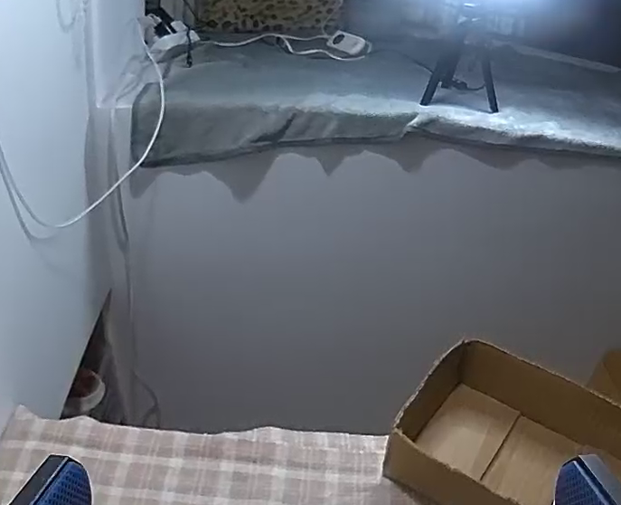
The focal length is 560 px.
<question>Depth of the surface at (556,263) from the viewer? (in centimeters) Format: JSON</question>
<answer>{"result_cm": 91.6}</answer>
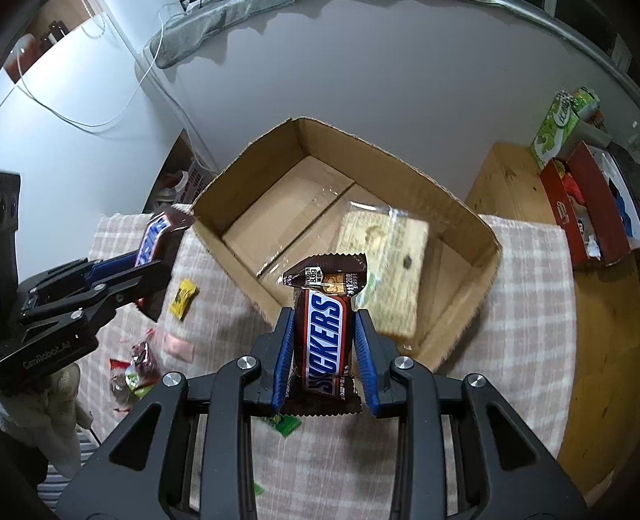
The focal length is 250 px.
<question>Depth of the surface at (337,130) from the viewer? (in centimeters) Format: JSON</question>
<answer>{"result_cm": 22.9}</answer>
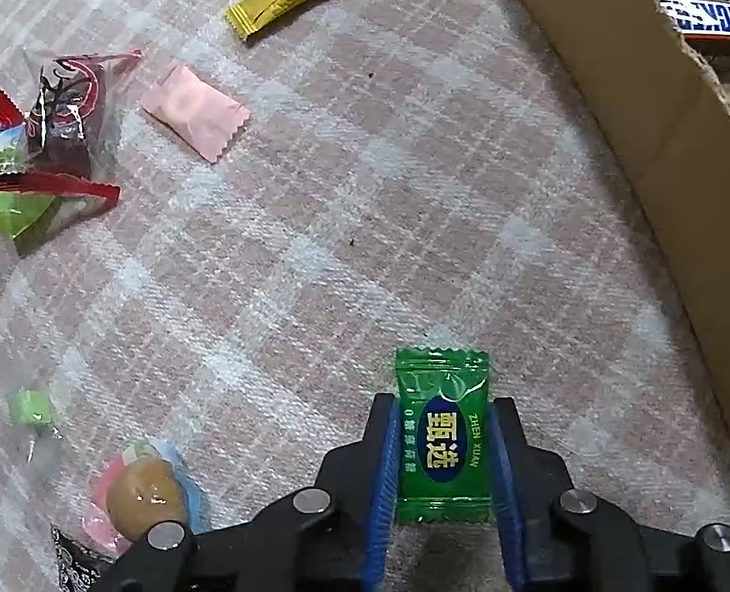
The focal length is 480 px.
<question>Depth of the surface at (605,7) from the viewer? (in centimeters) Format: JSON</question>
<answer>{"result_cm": 9.2}</answer>
